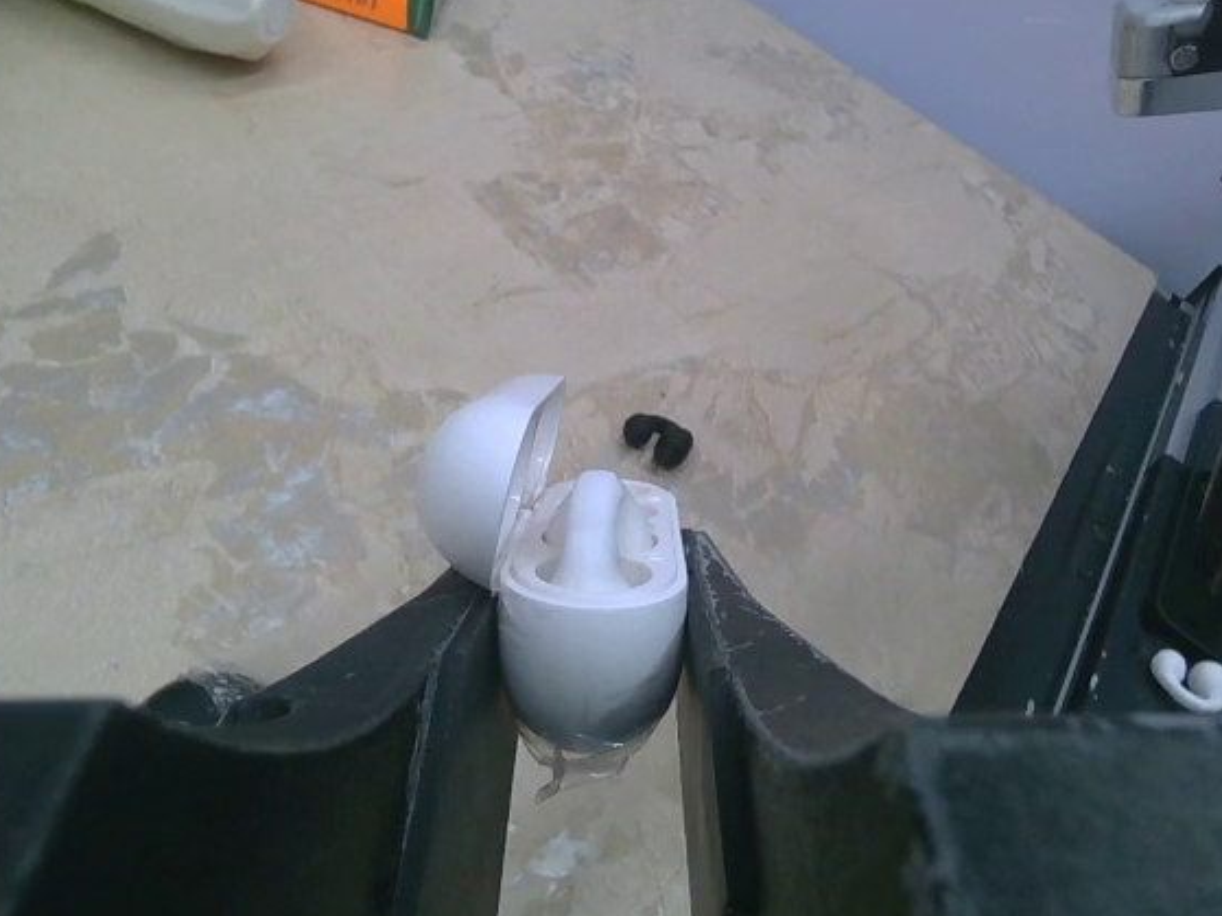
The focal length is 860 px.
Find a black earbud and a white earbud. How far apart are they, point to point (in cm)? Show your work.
Black earbud: pixel (641, 427), depth ~ 32.3 cm
White earbud: pixel (1209, 689), depth ~ 32.5 cm
Offset across the image ~ 24.1 cm
Depth offset = 32.5 - 32.3 = 0.2 cm
Total distance = sqrt(offset across the image**2 + depth offset**2) = sqrt(24.1**2 + 0.2**2) = 24.1 cm
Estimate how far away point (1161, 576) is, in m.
0.365
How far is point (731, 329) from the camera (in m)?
0.393
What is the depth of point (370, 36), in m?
0.455
